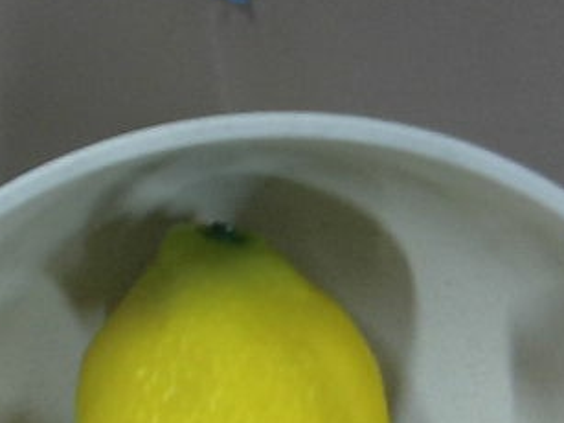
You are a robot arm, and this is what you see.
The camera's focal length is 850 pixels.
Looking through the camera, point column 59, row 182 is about 0.120 metres away.
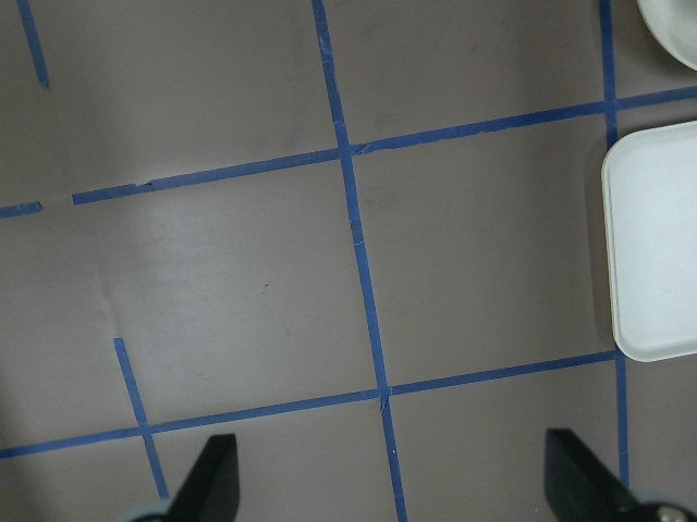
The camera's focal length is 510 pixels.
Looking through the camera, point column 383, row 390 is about 0.510 metres away.
